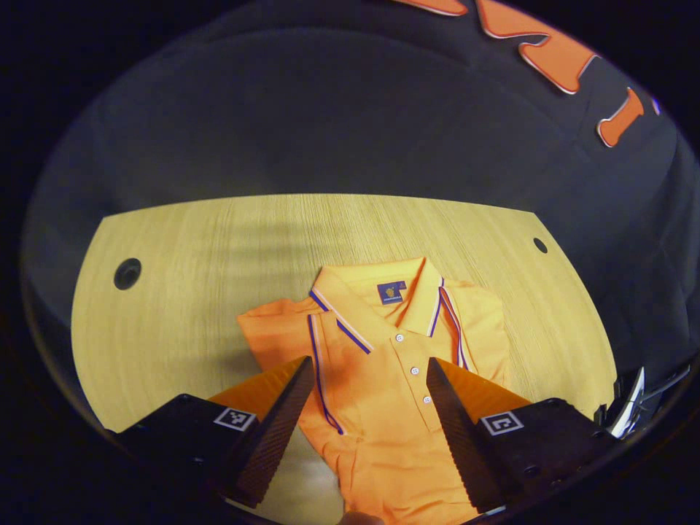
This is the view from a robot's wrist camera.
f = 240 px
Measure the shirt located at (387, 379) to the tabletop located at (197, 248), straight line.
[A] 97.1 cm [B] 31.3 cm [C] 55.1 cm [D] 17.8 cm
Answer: B
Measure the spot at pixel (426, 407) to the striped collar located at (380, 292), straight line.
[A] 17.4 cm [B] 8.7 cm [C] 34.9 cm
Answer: A
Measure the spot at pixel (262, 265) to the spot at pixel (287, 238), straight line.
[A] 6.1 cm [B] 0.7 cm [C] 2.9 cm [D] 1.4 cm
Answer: A
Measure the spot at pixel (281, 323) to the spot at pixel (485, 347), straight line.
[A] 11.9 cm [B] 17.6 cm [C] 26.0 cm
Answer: C
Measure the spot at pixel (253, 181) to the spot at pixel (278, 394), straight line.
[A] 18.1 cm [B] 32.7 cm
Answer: B
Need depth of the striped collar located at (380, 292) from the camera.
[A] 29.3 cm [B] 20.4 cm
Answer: A
